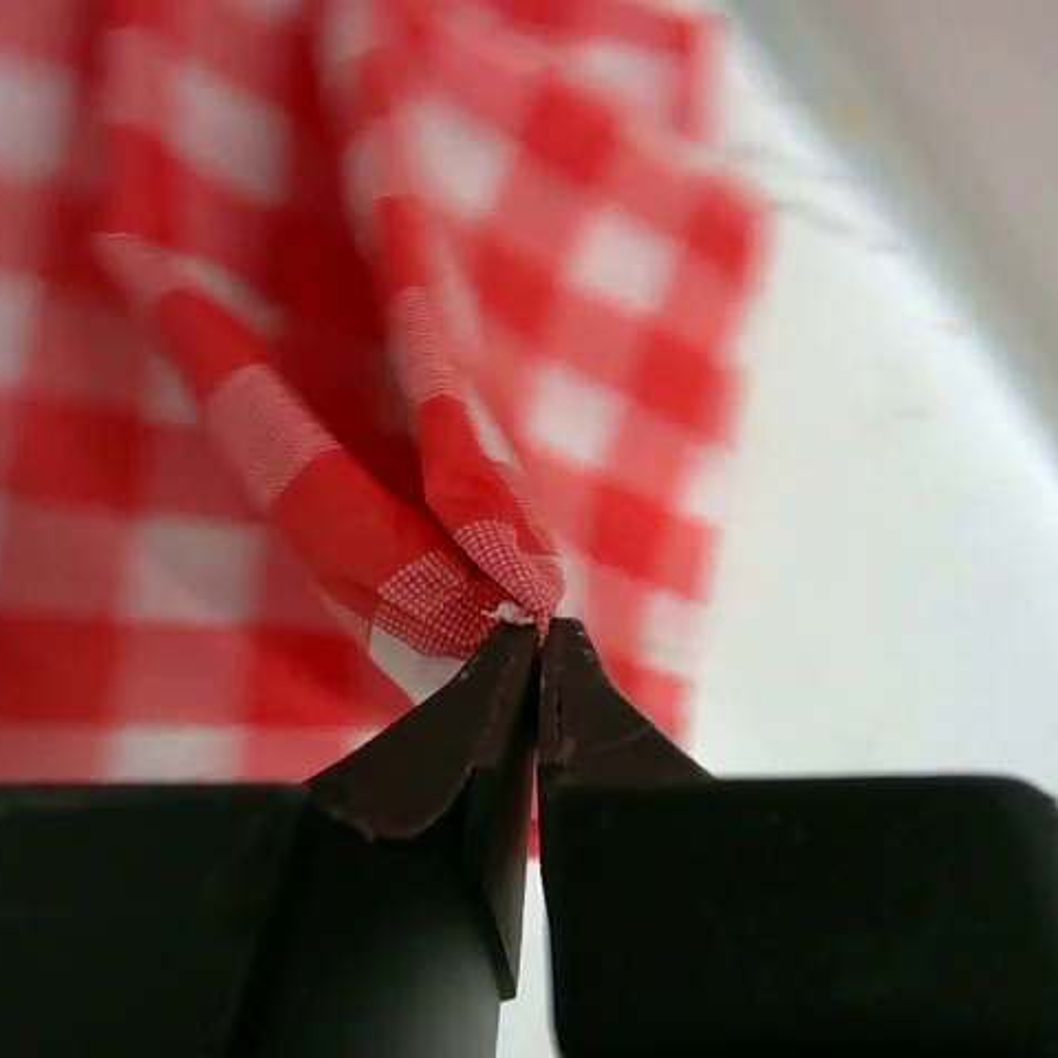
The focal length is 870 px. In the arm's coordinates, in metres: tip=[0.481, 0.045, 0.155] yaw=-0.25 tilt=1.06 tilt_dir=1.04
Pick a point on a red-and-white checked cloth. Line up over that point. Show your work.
Red-and-white checked cloth: pixel (307, 320)
Going straight down, the gripper lands at: (385, 633)
Gap right in the picture ≈ -0.027 m
Gap up in the picture ≈ 0.093 m
Picture right, in the arm's axes = (cos(yaw), sin(yaw)) = (cos(-0.25), sin(-0.25)) = (0.969, -0.247)
Picture up, in the arm's axes = (-sin(yaw), cos(yaw)) = (0.247, 0.969)
Move = gap right × picture right + gap up × picture up = -0.027 × (0.969, -0.247) + 0.093 × (0.247, 0.969) = (-0.003, 0.097) m
Goal = tip + move = (0.481, 0.045) + (-0.003, 0.097) = (0.478, 0.142) m
Length of the move = √((-0.003)² + 0.097²) = 0.097 m
Lined up before moving (within 0.02 m)? 0.097 ≥ 0.02, so no
